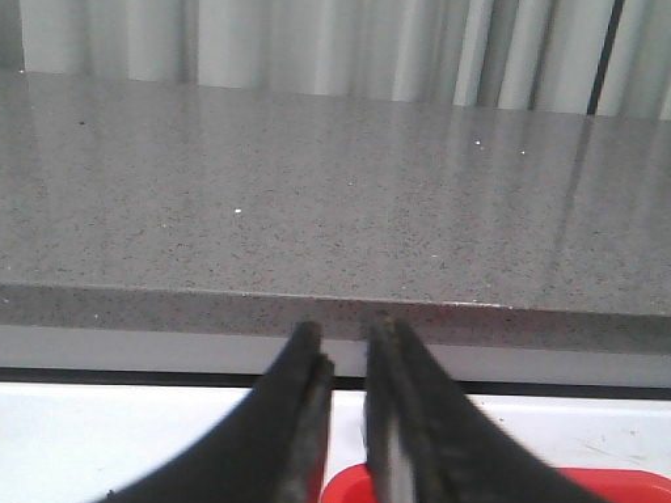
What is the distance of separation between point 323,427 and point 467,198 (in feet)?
2.139

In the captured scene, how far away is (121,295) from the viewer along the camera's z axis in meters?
0.519

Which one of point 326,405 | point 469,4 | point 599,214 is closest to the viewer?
point 326,405

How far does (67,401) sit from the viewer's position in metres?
0.538

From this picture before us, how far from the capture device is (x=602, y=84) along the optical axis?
1100 millimetres

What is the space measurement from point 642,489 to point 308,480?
0.446 meters

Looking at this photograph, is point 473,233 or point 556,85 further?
point 556,85

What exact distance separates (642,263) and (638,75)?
2.021 feet

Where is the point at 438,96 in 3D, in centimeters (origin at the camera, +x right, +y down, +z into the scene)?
(18.0, -27.2, 110.9)

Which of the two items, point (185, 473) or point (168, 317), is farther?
point (168, 317)

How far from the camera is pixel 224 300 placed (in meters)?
0.523

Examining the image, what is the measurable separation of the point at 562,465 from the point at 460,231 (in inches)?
9.50

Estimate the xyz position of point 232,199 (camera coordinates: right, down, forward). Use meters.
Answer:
(-0.108, -0.055, 0.679)

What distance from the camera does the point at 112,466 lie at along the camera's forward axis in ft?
1.582

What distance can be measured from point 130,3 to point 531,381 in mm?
844

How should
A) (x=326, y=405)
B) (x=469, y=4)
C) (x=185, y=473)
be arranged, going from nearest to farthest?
1. (x=185, y=473)
2. (x=326, y=405)
3. (x=469, y=4)

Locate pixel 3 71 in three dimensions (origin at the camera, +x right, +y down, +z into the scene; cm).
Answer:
(-54.7, -29.8, 107.4)

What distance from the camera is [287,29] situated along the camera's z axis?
1.056 m

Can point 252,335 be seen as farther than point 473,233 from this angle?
No

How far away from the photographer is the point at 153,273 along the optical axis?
1.767ft

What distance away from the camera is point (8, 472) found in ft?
1.549

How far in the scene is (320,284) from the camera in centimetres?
53.9

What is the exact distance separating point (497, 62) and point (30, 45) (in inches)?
30.40
